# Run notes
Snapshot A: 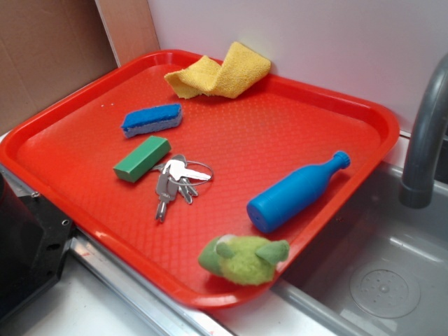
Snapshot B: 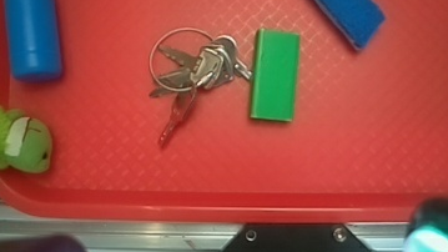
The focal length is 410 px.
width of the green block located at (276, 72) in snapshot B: 3.3 cm
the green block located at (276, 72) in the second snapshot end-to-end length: 6.5 cm
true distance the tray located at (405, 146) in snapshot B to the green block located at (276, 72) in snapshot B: 11.1 cm
